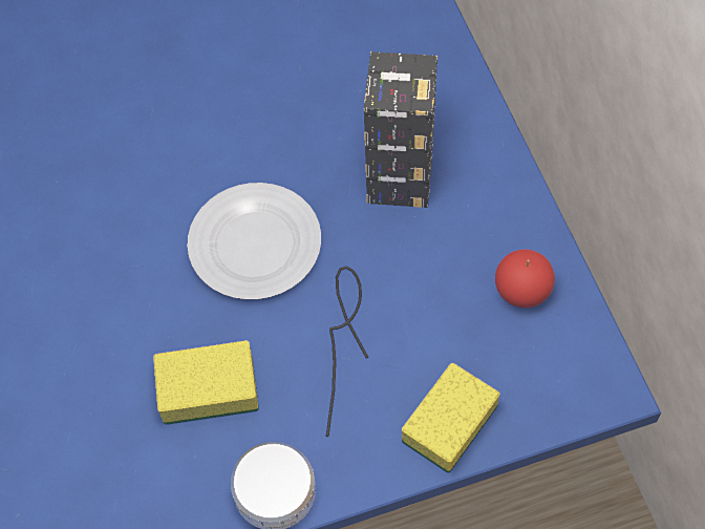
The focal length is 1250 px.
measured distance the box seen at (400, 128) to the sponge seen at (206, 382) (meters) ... 0.33
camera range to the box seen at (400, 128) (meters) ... 1.32
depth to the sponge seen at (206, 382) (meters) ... 1.31
